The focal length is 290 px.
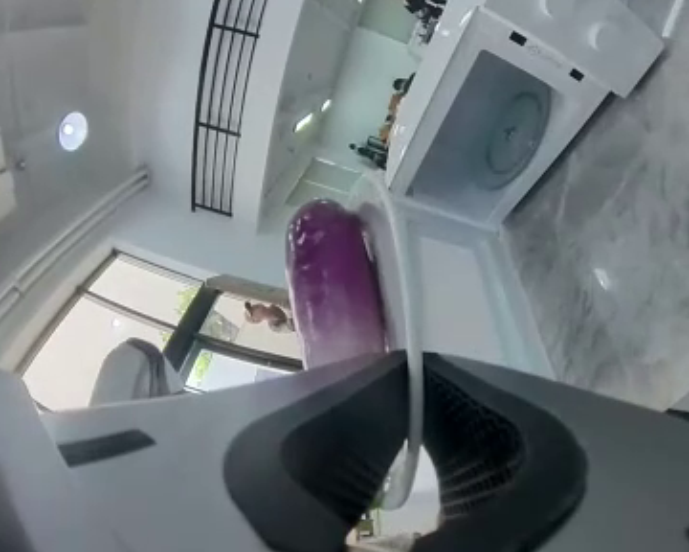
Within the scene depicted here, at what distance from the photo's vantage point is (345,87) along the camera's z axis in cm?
573.1

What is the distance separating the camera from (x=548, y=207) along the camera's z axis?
1.287ft

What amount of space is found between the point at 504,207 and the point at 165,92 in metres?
5.352

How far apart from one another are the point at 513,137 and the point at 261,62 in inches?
167.91

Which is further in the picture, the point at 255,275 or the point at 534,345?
the point at 255,275

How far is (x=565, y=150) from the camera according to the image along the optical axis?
0.358m

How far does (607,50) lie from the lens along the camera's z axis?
0.179 metres

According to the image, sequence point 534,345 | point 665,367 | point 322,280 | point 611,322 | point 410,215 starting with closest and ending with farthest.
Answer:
point 322,280 → point 665,367 → point 611,322 → point 534,345 → point 410,215

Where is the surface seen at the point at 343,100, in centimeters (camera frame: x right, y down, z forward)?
(-18.4, -396.4, 595.2)

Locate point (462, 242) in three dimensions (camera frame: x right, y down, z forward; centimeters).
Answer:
(20.6, -5.5, 48.0)

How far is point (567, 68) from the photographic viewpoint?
0.786 feet

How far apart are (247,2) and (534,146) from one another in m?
4.530

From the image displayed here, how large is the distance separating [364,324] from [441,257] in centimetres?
34.6

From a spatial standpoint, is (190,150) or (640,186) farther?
(190,150)

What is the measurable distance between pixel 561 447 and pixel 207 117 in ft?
16.986

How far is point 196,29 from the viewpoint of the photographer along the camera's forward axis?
10.422ft

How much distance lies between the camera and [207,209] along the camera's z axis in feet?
16.814

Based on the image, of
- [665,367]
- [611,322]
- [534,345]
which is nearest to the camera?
[665,367]

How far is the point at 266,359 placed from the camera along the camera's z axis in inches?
159.88

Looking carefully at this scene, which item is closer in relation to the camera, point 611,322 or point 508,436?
point 508,436

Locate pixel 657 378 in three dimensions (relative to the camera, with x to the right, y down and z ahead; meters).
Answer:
(0.300, 0.126, 0.186)

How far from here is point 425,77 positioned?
381 mm

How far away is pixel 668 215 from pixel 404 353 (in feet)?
1.119
